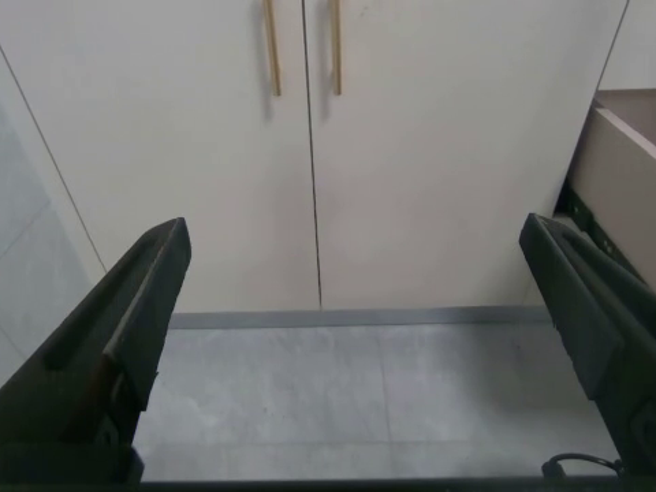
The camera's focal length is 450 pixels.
Of the two, point (272, 440) and point (166, 126), which is closest to the camera?

Point (166, 126).

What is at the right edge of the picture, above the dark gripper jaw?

It looks like an open drawer.

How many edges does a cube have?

A cube has twelve edges.

From where this photo was taken, how far away is point (532, 56)?

594 mm.

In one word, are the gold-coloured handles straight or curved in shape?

Straight

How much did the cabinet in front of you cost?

I can't tell what the cabinet cost from a photo.

